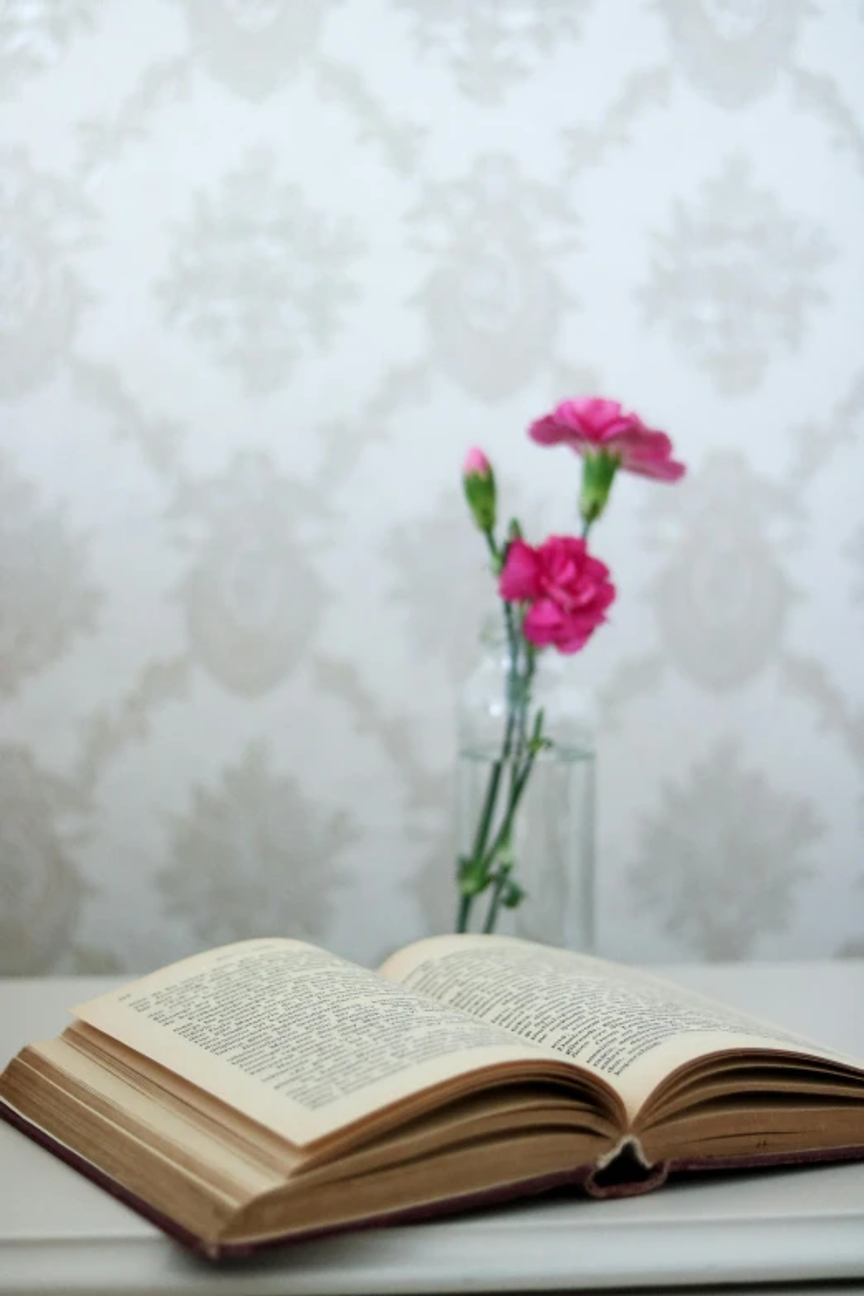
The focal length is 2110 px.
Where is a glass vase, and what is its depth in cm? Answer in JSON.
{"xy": [543, 798], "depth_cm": 90.8}
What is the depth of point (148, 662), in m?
1.12
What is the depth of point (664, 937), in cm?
116.3
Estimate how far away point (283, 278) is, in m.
1.12
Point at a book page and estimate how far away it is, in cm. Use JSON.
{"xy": [297, 1035], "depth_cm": 66.9}
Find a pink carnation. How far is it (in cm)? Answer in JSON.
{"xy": [608, 436], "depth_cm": 86.7}
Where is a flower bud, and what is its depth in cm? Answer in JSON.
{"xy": [479, 489], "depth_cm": 89.9}
